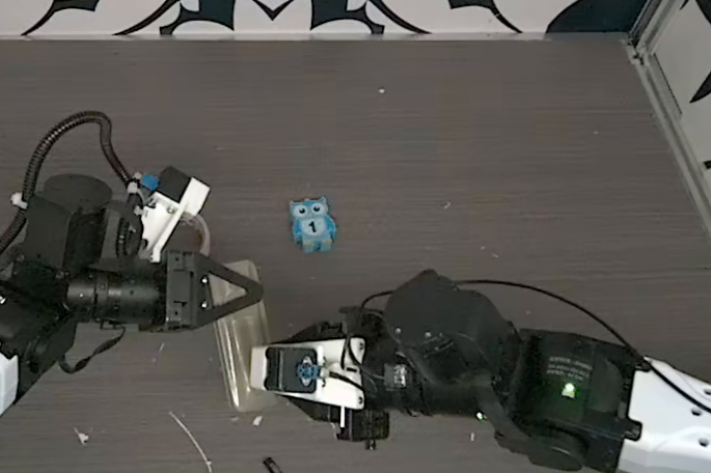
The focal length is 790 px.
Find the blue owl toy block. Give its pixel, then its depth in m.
(312, 221), 1.004 m
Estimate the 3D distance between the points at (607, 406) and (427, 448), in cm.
39.2
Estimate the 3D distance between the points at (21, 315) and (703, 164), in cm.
99.3
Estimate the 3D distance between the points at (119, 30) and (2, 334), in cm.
73.7
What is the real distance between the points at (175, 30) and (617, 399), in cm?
89.4
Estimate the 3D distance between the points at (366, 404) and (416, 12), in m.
0.767
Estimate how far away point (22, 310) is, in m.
0.596
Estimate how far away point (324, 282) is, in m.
0.970
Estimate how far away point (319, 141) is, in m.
1.114
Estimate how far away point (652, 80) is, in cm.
124.7
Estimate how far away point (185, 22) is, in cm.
124.6
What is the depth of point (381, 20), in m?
1.260
